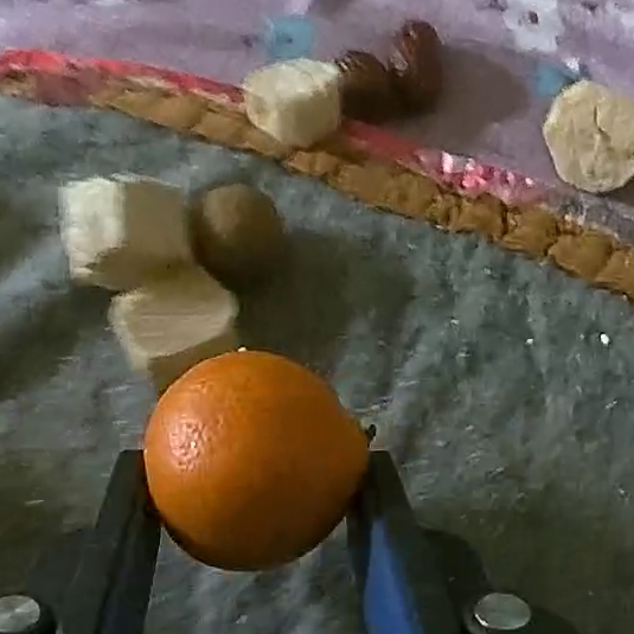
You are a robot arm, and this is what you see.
true width of the orange at [249, 450] - 3.2cm
true width of the brown fruit at [236, 231] - 2.1cm
Euclidean distance the brown fruit at [236, 231] to the orange at [249, 450] - 6.8cm
farther one between the brown fruit at [236, 231] and the orange at [249, 450] - the brown fruit
